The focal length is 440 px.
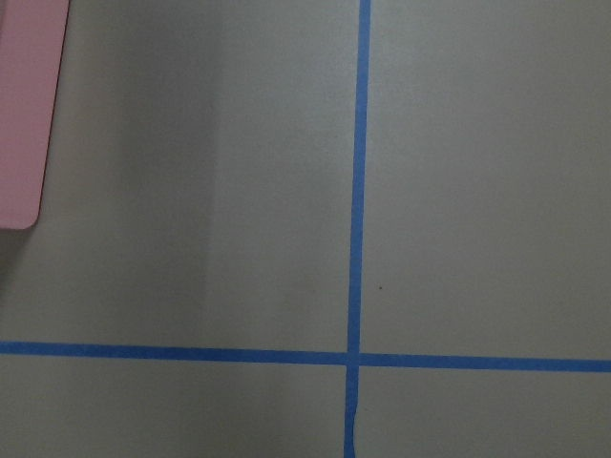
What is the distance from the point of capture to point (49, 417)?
33.5 centimetres

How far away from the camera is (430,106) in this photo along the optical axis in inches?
15.10

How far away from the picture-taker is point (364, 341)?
0.353m

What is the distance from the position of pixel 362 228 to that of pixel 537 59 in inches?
8.76

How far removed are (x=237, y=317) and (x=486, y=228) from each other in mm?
219

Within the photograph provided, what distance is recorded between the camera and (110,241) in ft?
1.166

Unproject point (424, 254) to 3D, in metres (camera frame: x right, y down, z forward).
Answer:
(0.097, 0.022, 0.365)

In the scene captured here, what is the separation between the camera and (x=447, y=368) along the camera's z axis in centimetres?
35.3

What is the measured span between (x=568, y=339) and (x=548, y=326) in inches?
0.75

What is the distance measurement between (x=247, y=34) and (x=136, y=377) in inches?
11.78

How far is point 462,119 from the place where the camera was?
38.3 cm

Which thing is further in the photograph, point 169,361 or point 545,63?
point 545,63

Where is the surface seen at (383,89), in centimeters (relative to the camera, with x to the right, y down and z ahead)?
(6.7, -12.1, 38.4)

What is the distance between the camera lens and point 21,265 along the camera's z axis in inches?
13.78

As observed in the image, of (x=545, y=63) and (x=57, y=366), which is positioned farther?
(x=545, y=63)

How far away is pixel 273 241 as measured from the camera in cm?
36.1

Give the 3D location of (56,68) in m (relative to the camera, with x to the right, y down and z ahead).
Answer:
(-0.208, -0.133, 0.366)

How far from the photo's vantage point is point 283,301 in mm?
355

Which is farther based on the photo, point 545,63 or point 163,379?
point 545,63

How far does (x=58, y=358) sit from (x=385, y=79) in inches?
13.82

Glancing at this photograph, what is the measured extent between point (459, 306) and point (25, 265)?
1.149ft
